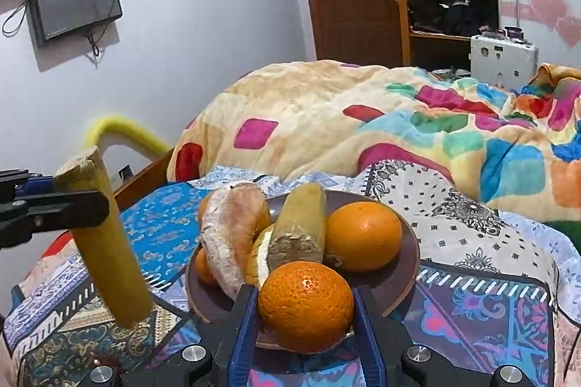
- camera depth of the small orange @ 304,300: 10 centimetres
- distance from camera to the plate @ 391,282: 22 centimetres
- the small orange @ 304,300 width: 3 centimetres
